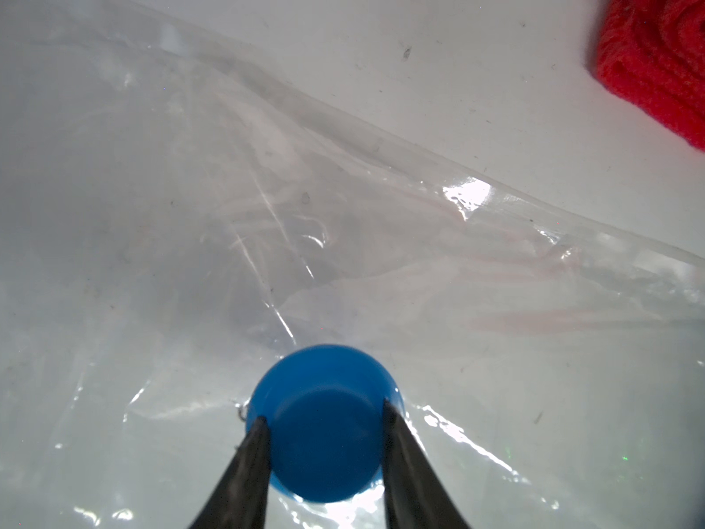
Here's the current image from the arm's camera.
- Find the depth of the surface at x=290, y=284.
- The surface at x=290, y=284 is at a depth of 14.7 cm.
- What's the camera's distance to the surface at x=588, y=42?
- The surface at x=588, y=42 appears at a camera distance of 18.5 cm.
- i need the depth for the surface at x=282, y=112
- The distance between the lens and the surface at x=282, y=112 is 14.7 cm.
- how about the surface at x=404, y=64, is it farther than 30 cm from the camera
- Nope.
